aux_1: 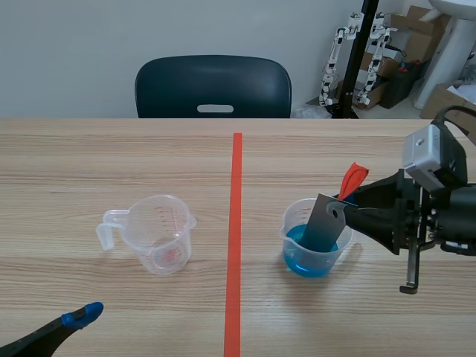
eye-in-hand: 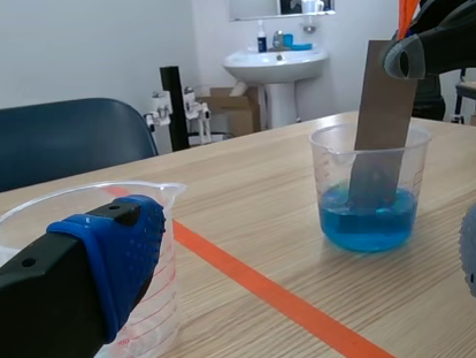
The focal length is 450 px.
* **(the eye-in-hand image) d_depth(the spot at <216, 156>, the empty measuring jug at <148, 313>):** 43.2 centimeters
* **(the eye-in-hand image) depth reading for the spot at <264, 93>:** 262.6 centimeters
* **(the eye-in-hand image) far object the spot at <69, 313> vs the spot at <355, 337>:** the spot at <355, 337>
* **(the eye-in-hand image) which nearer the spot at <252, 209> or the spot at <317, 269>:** the spot at <317, 269>
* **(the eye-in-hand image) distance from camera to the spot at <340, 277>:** 31.9 centimeters
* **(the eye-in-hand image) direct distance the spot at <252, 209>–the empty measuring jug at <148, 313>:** 23.4 centimeters
